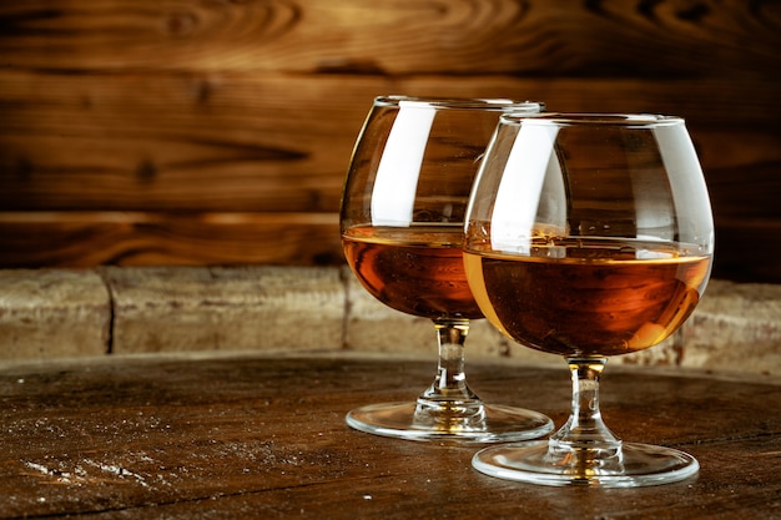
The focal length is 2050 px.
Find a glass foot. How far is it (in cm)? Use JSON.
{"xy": [586, 465], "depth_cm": 68.0}
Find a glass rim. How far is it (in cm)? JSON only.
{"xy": [591, 119], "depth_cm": 67.4}
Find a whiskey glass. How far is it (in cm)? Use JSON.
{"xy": [588, 271], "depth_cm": 66.2}
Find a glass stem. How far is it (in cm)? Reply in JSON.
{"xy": [451, 385], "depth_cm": 79.3}
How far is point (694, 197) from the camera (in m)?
0.67
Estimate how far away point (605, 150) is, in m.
0.67
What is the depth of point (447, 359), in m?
0.79
